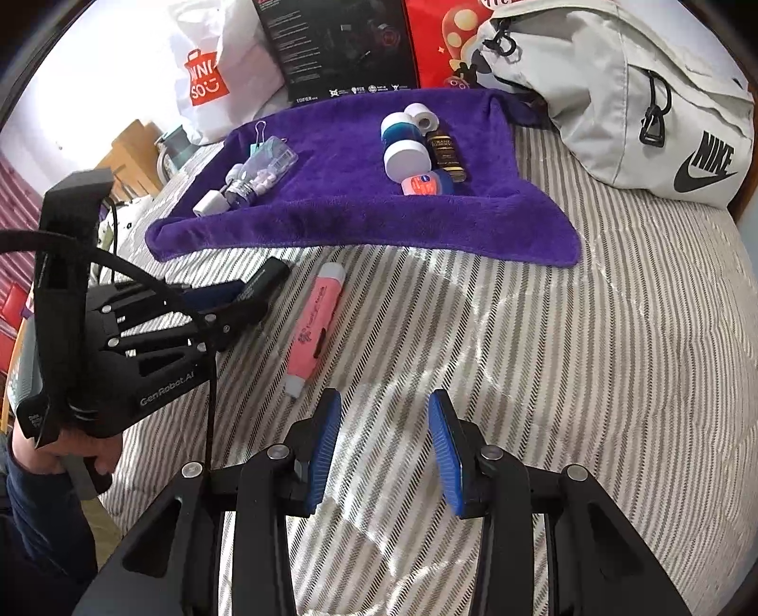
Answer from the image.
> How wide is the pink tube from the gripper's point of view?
0.019 meters
